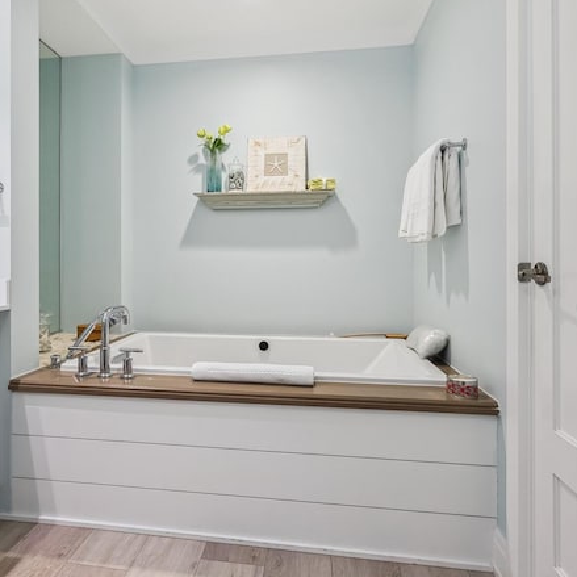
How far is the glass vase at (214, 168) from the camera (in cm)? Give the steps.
Opposite edges: (213, 150), (212, 192)
Physical size ≈ 27.0 cm
Size in pixels = sqrt((213 - 212)^2 + (192 - 150)^2) = 42 px
Focal length ≈ 460 px
Depth = focal length * physical size / size in pixels = 460 * 27.0 / 42 = 295.7 cm
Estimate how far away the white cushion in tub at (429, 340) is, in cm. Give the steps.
Opposite edges: (405, 341), (448, 341)
Physical size ≈ 20.3 cm
Size in pixels = 448 - 405 = 43 px
Depth = focal length * physical size / size in pixels = 460 * 20.3 / 43 = 217.2 cm
